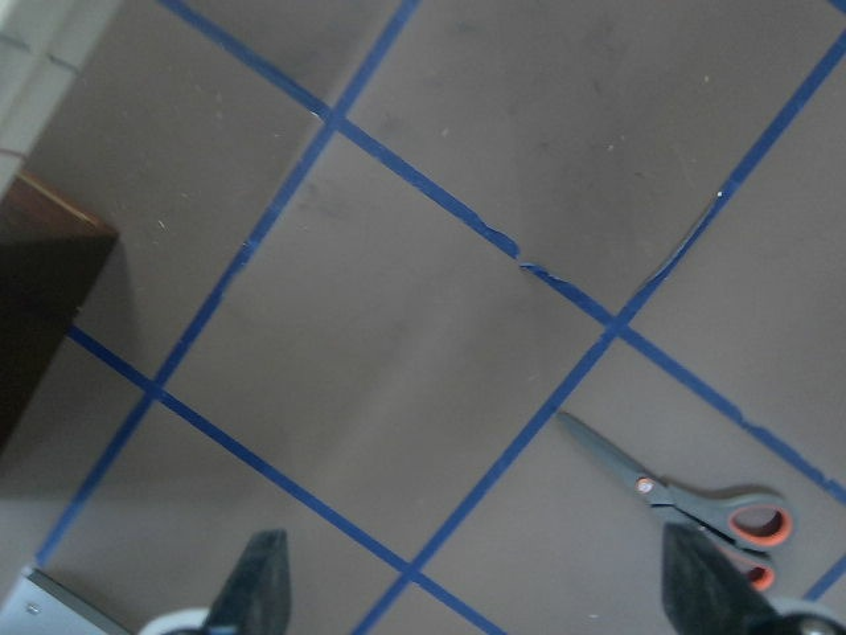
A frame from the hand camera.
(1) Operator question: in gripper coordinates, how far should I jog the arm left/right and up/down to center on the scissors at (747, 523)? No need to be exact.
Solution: Right by 22 centimeters, down by 12 centimeters
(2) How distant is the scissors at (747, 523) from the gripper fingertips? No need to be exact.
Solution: Approx. 36 centimeters
